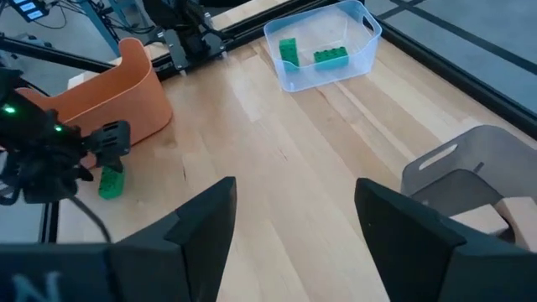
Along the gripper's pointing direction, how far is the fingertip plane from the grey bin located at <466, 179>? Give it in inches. 8.9in
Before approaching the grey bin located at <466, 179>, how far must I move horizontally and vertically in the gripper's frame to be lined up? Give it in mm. Right by 257mm, down by 109mm
